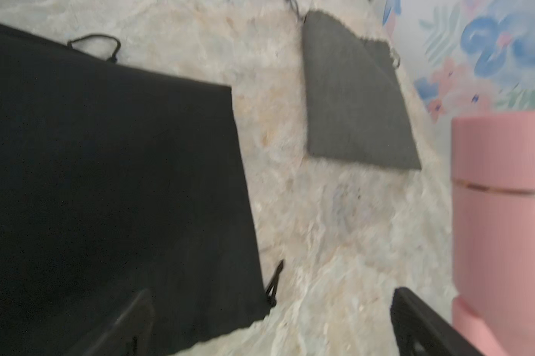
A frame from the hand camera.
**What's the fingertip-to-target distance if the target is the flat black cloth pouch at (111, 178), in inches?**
About 7.5 inches from the flat black cloth pouch at (111, 178).

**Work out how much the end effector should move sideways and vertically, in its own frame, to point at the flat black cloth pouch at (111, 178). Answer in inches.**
To line the gripper up with the flat black cloth pouch at (111, 178) in its own frame, it should move 5.5 inches left and 1.2 inches down.

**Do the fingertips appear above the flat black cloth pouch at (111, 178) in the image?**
No.

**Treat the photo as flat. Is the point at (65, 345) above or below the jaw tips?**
In the photo, the point at (65, 345) is below the jaw tips.

